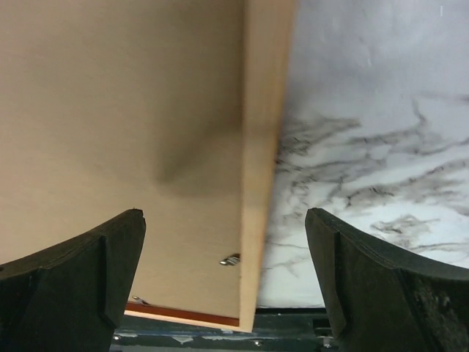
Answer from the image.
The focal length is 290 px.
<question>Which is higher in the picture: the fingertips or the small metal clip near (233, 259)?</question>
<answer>the fingertips</answer>
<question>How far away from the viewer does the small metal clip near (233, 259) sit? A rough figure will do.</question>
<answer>22 cm</answer>
